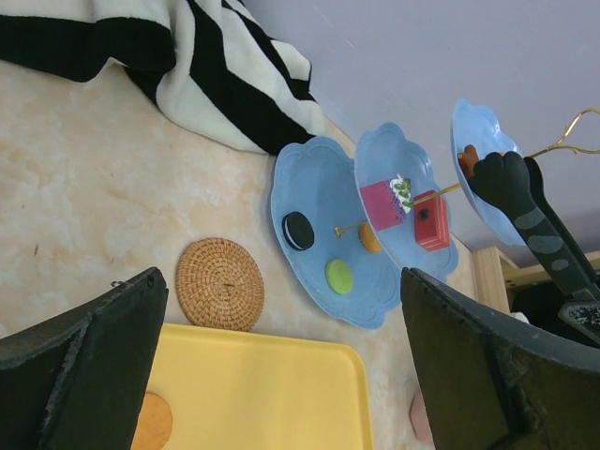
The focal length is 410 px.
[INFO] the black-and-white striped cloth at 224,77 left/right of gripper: left
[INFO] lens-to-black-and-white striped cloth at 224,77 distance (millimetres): 420
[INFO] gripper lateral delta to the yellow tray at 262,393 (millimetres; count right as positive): -18
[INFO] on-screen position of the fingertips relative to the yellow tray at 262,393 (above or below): above
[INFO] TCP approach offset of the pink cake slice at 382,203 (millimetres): 195
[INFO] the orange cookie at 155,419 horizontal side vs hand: left
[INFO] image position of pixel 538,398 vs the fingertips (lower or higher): lower
